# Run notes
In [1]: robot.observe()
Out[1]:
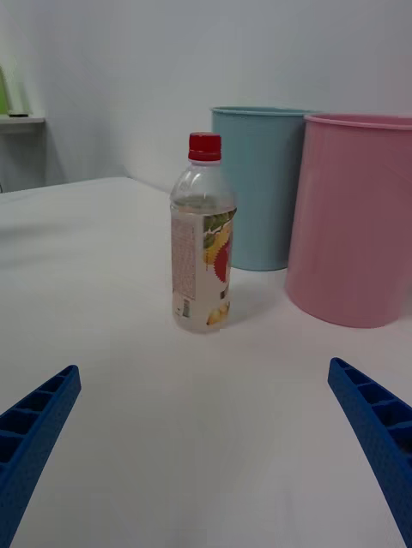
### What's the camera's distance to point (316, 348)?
Measured from the camera, point (316, 348) is 363 millimeters away.

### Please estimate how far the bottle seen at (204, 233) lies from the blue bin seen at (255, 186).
As the crow flies, the bottle seen at (204, 233) to the blue bin seen at (255, 186) is 163 millimeters.

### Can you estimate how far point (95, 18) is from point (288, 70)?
distance from point (288, 70) to point (95, 18) is roughly 682 millimeters

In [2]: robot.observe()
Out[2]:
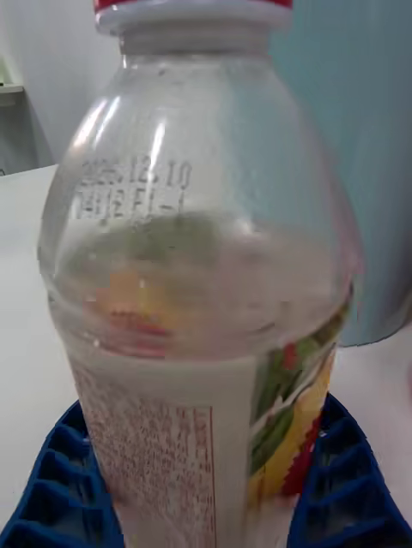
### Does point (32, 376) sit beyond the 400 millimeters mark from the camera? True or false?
false

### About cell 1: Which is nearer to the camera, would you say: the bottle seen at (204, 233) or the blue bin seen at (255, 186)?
Between the blue bin seen at (255, 186) and the bottle seen at (204, 233), the nearer to the camera turns out to be the bottle.

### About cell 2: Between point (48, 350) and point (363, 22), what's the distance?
The real-world distance between point (48, 350) and point (363, 22) is approximately 270 millimeters.

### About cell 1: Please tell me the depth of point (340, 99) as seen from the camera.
From the lens, point (340, 99) is about 470 millimeters away.

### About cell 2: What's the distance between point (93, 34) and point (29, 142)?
Point (93, 34) and point (29, 142) are 973 millimeters apart.

